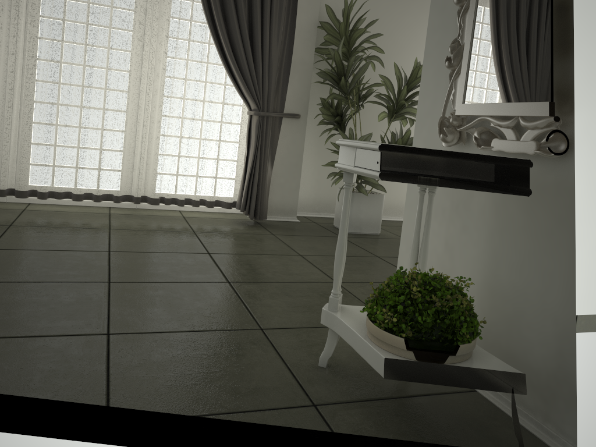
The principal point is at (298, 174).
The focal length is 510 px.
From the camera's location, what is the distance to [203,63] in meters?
4.27

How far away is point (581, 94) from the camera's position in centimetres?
259

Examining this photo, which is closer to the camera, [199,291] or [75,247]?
[199,291]

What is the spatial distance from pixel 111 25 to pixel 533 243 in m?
3.46

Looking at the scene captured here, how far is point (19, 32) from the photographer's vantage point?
374 centimetres

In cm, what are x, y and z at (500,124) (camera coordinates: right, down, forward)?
(67, -17, 171)

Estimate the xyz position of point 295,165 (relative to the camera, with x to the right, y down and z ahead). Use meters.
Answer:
(-0.02, -0.08, 4.68)

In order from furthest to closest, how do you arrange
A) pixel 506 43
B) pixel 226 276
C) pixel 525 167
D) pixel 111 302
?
pixel 226 276 > pixel 111 302 > pixel 506 43 > pixel 525 167

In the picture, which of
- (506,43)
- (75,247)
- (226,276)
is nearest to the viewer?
(506,43)

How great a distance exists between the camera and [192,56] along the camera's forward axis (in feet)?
13.9

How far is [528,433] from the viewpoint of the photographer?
152 centimetres

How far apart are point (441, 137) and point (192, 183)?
2.80 meters

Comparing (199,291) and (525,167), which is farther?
(199,291)

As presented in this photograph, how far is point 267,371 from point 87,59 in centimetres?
305

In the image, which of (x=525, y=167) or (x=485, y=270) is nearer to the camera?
(x=525, y=167)

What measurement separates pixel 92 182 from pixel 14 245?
3.98 ft

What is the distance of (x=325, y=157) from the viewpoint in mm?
5095

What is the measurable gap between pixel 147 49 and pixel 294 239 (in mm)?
1910

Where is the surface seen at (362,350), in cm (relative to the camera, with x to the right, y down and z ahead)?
(20, 53, 155)

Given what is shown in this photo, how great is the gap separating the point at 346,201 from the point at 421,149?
0.39m

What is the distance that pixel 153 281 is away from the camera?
100 inches

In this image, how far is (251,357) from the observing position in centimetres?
183

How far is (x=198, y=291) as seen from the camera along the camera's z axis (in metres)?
2.47
